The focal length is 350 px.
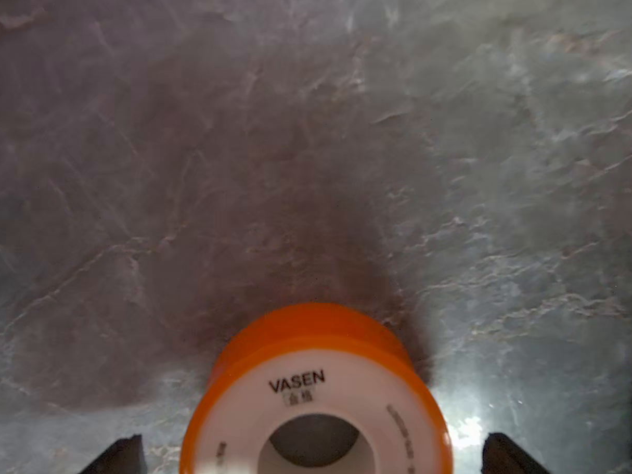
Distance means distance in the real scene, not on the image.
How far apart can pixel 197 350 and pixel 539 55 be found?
5.16 inches

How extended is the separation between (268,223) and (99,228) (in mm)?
50

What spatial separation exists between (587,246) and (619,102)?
4.0 cm

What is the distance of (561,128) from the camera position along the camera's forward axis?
10.7 cm

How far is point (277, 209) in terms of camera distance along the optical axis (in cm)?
10.6

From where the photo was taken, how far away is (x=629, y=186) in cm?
11.0

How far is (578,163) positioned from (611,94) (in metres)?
0.020

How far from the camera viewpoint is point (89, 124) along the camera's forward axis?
0.101 m

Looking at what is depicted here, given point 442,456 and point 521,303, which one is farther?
point 521,303

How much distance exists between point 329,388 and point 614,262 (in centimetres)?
9.8

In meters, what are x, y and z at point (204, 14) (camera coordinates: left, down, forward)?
(0.031, -0.058, 0.100)

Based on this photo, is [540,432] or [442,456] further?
[540,432]

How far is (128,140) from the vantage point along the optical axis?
102 mm

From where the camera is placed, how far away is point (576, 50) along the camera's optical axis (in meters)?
0.105

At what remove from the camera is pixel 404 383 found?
3.47 inches

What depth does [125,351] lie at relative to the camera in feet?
0.352

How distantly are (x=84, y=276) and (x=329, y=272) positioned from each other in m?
0.074

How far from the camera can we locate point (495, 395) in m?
0.114

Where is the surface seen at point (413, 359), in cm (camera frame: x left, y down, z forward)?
(-3.1, 3.7, 11.2)

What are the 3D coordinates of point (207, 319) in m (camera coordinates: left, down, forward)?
(0.034, 0.024, 0.108)
